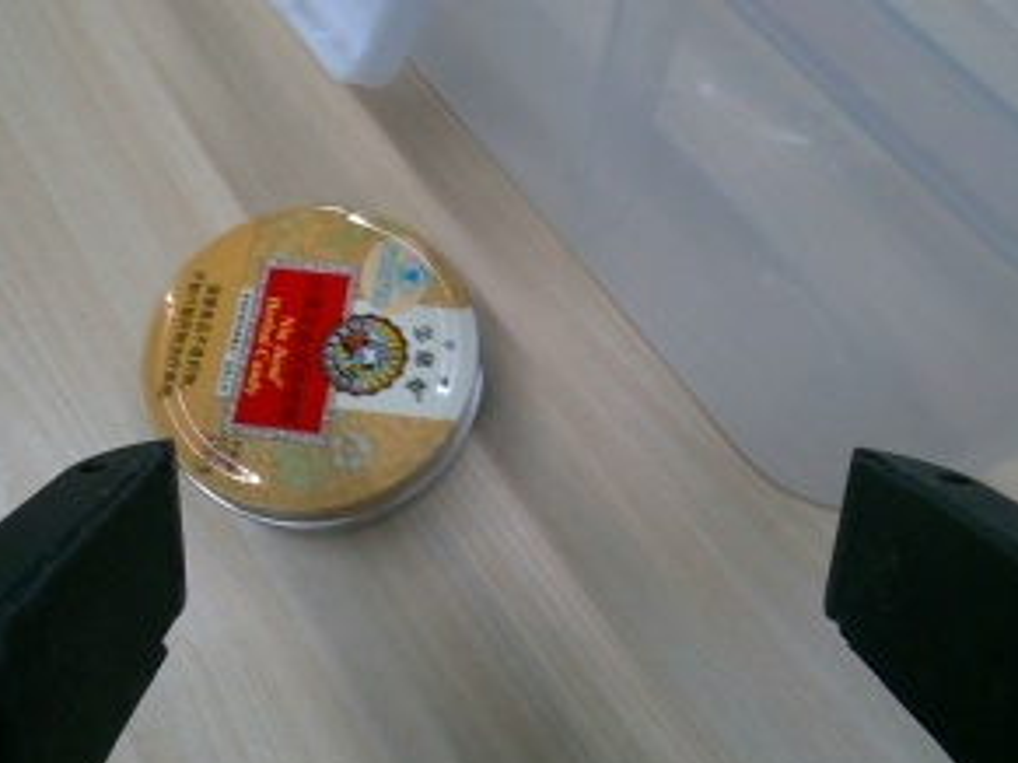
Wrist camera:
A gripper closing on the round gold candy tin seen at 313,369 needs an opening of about 0.07 m.
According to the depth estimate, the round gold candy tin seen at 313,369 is 0.15 m from the camera.
